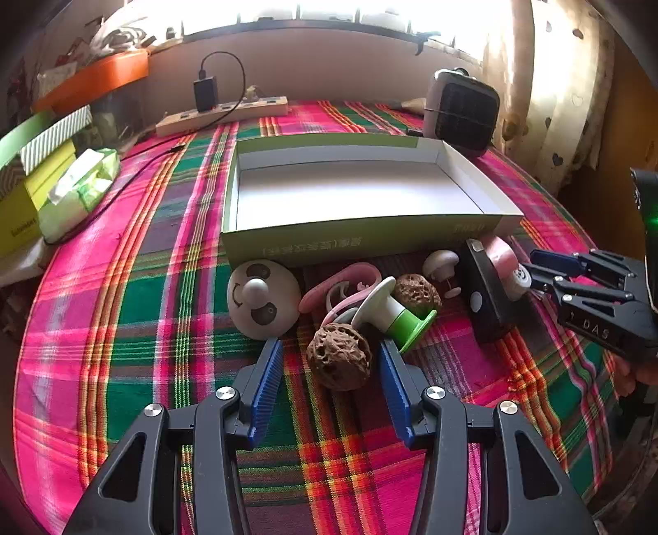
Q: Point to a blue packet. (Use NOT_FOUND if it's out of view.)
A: NOT_FOUND
Q: Of the two, the spot at pixel (403, 371) and the spot at pixel (161, 313), which one is farther back? Tell me briefly.
A: Probably the spot at pixel (161, 313).
Q: Let me know the depth of the spot at pixel (455, 359). Tell me briefly.
A: The camera is 12.7cm from the spot at pixel (455, 359).
Q: Locate a green-and-white box and estimate the distance from the camera (centimetres). (Use NOT_FOUND if it's out of view.)
A: (350, 243), 15.1cm
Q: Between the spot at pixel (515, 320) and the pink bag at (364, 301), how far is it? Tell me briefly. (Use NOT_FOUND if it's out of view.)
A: NOT_FOUND
